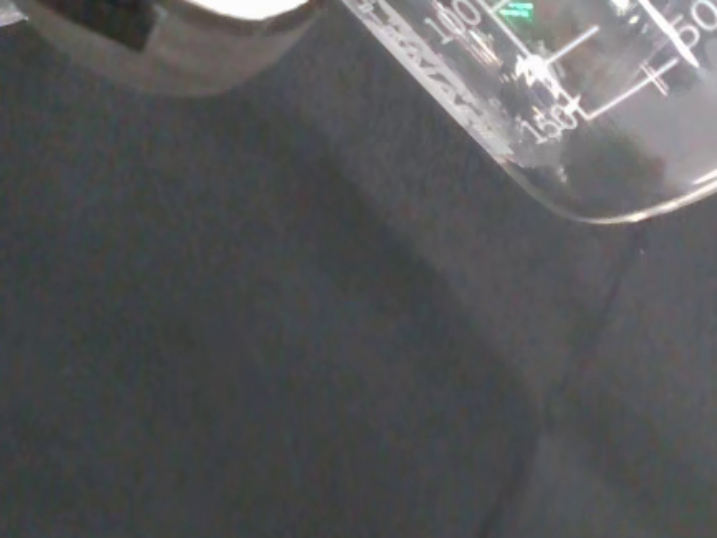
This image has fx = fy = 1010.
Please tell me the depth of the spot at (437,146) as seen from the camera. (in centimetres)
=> 31.5
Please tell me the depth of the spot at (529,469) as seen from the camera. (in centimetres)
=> 33.3
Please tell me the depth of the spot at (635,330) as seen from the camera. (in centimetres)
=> 36.8
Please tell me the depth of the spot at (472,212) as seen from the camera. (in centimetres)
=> 32.2
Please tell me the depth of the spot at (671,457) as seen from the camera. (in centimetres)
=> 37.8
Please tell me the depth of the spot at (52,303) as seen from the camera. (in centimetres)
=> 24.1
